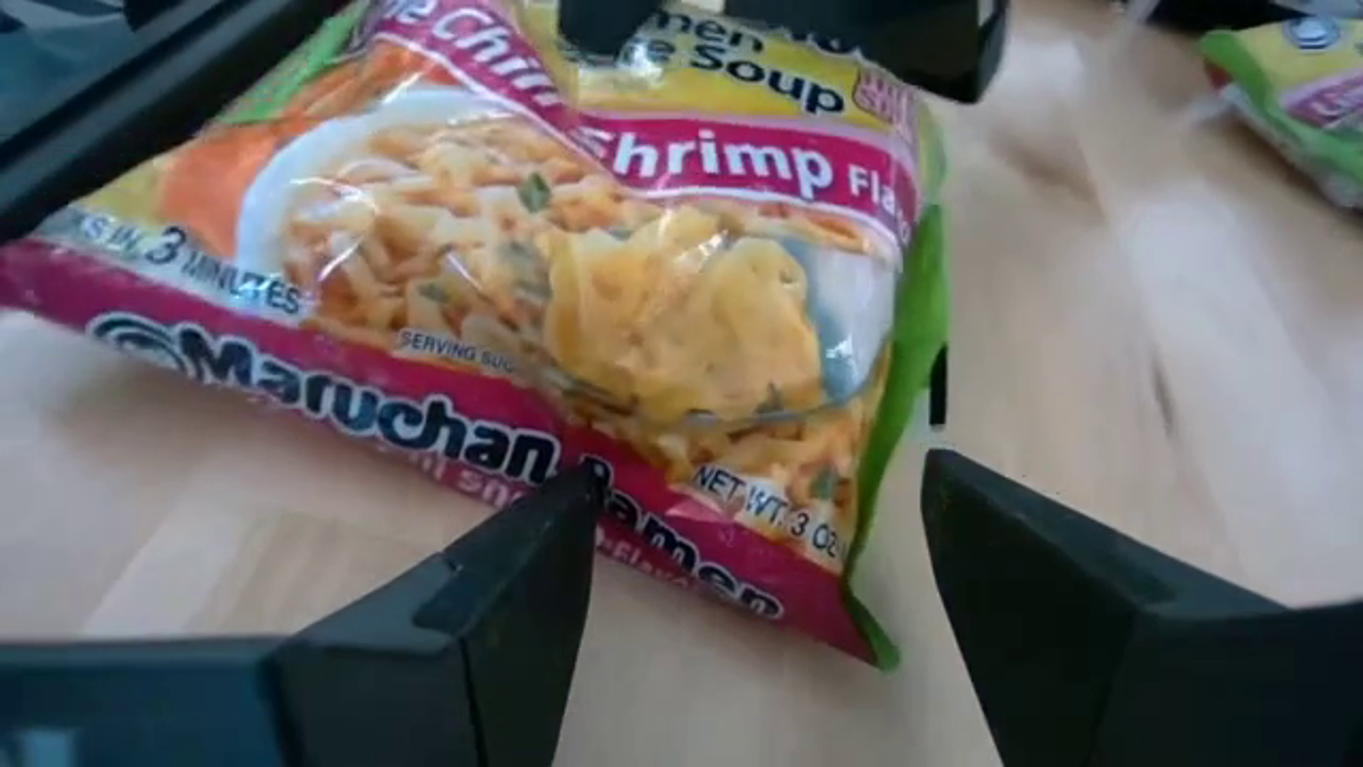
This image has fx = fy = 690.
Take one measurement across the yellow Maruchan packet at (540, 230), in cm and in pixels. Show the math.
Real span ≈ 7.7 cm
Edges: (438, 477), (612, 61)
Apparent span = √((612 - 438)² + (477 - 61)²) = 451 px
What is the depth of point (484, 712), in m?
0.07
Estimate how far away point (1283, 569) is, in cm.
13.7
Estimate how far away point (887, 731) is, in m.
0.10
